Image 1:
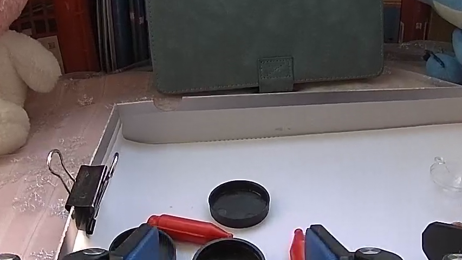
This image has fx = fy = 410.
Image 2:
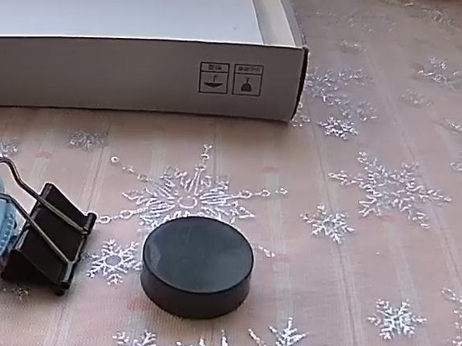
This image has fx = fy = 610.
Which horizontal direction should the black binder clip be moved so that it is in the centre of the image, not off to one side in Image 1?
right
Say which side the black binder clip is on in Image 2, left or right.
left
